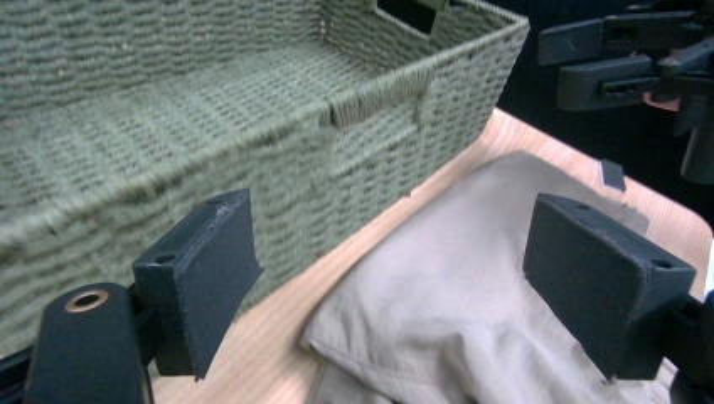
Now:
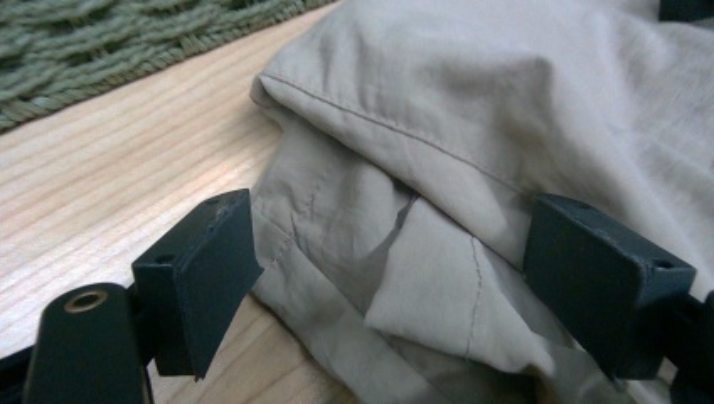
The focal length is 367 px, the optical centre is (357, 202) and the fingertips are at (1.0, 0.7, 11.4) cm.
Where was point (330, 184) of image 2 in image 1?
[355, 398]
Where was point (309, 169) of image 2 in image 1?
[342, 393]
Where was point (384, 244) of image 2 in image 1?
out of view
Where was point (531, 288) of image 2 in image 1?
out of view
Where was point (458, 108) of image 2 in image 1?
[422, 356]
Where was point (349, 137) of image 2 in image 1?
[365, 379]
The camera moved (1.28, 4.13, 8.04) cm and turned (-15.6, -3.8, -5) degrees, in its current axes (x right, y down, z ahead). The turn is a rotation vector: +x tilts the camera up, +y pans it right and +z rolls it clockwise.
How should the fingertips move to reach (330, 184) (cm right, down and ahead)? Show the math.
Match in image 1: (355, 398)
Lens distortion: small
Corrected for the turn = (355, 398) rotated by (15.6, 3.8, 5) degrees = (367, 284)
Shift in y = 284 - 184 = 100 px
Pixels from centre = 284 - 202 = 82 px
Depth = (focal length × move down - pixels from centre × move ahead) / shift = (367 × 4.13 - 82 × 8.04) / 100 = (1515.71 - 659.28) / 100 = 856.43 / 100 = 8.6 cm
Right of the camera = (x - centre x) × depth / focal length = (330 - 357) × 8.6 / 367 = -0.6 cm
Down from the camera = (y - centre y) × depth / focal length = (184 - 202) × 8.6 / 367 = -0.4 cm
From the fingertips = (right, down, depth) - fingertips = (-0.6, -0.4, 8.6) - (1.0, 0.7, 11.4) = (-1.6, -1.1, -2.8) cm
Between the fingers? no
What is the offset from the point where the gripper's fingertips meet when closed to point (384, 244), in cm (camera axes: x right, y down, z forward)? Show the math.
Match in image 1: out of view, so can't triangulate
Depth by eye ≈ 8.5 cm
Right of the camera = (x - centre x) × depth / focal length = (384 - 357) × 8.5 / 367 = 0.6 cm
Down from the camera = (y - centre y) × depth / focal length = (244 - 202) × 8.5 / 367 = 1.0 cm
From the fingertips = (right, down, depth) - fingertips = (0.6, 1.0, 8.5) - (1.0, 0.7, 11.4) = (-0.4, 0.3, -2.9) cm
Between the fingers? maybe
